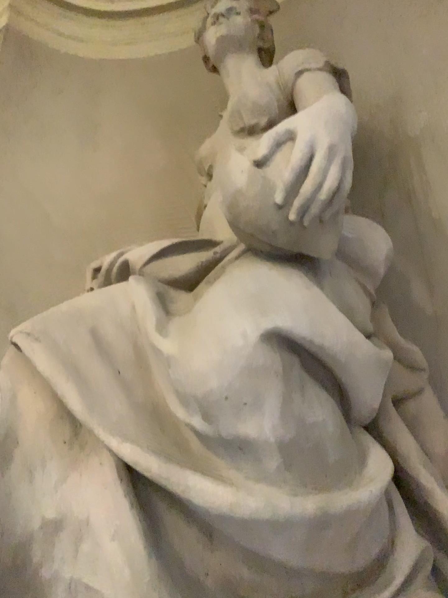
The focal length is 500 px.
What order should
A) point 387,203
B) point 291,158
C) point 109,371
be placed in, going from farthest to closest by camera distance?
point 387,203 → point 109,371 → point 291,158

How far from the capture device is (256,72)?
7.41ft

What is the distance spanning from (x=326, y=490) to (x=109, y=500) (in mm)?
515

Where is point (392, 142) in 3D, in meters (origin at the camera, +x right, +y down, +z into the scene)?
(0.80, -0.74, 2.39)

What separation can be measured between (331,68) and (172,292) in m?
1.27

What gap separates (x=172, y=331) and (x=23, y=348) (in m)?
0.40

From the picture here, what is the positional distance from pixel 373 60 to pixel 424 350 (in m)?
1.57

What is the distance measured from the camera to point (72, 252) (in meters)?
3.02

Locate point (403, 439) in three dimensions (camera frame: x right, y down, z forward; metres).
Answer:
(0.53, 0.42, 1.49)

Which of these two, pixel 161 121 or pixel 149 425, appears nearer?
pixel 149 425

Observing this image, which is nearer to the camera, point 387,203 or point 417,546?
point 417,546

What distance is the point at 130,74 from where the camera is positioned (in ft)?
12.0

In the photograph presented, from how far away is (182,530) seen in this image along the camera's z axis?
1.22 metres

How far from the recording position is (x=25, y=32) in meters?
3.50

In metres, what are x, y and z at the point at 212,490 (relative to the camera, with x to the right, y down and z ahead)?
(-0.03, 0.42, 1.10)

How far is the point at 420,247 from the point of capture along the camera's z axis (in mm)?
2123

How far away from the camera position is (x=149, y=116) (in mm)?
3449

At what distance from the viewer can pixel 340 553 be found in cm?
121

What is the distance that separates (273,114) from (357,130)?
26.9 inches

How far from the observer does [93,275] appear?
6.98 ft

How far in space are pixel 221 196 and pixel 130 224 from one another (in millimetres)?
1850

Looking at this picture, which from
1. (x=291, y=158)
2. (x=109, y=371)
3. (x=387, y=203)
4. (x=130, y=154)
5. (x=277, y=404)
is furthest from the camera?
(x=130, y=154)

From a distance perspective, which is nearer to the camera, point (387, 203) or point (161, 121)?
point (387, 203)
